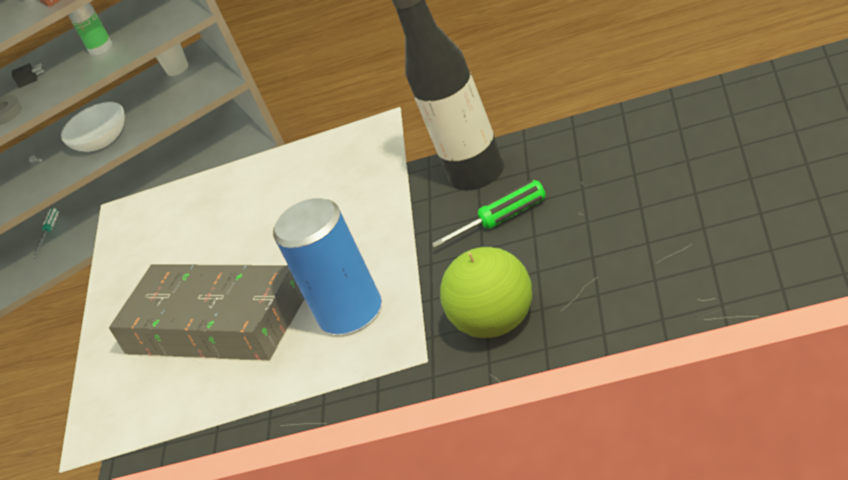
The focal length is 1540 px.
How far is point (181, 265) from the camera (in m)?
1.561
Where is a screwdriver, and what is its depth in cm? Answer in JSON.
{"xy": [503, 208], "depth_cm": 149.3}
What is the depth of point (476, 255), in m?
1.361
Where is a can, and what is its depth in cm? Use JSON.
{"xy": [327, 266], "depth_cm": 140.0}
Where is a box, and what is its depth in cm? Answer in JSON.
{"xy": [208, 311], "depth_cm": 148.8}
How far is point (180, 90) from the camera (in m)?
3.136
